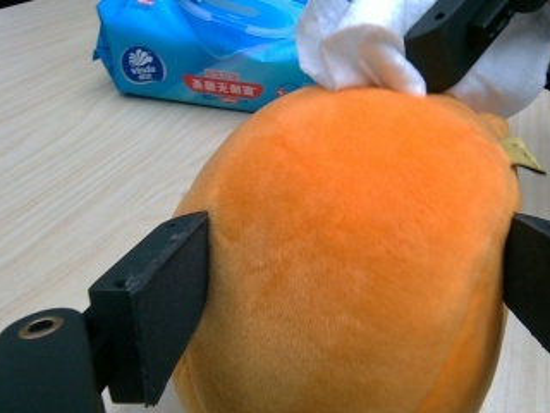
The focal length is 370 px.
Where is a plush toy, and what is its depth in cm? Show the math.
Location: (354, 190)
Opposite edges: (212, 250), (502, 250)
Apparent size = 502 − 212 = 290 px
Actual size ≈ 6.8 cm
Distance = focal length × actual size ÷ apparent size = 370 × 6.8 ÷ 290 = 8.7 cm
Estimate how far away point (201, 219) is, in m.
0.09
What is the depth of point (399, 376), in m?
0.07
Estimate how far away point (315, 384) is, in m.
0.07
